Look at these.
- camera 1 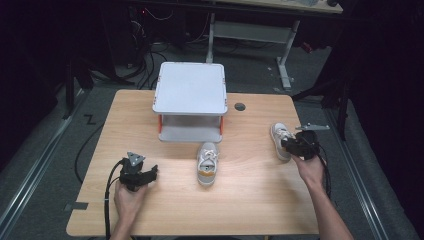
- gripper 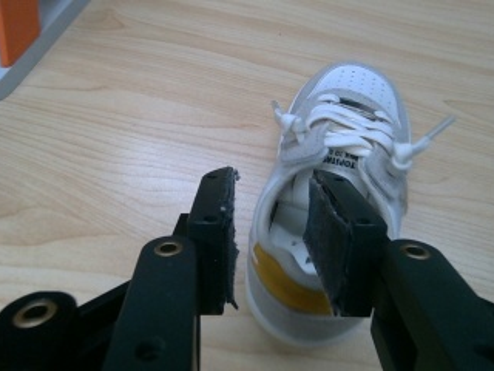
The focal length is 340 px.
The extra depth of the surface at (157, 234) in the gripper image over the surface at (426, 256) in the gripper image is 12cm.
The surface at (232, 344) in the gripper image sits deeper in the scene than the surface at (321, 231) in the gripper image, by 7cm.
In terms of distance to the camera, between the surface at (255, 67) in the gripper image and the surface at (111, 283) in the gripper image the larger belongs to the surface at (255, 67) in the gripper image.
